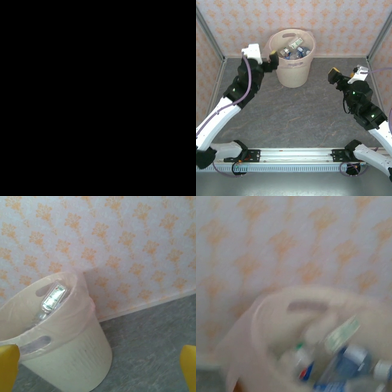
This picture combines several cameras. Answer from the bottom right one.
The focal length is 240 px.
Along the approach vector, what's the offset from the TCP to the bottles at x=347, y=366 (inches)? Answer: About 8.9in.
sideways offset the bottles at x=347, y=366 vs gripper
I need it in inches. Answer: Right 4.2in.
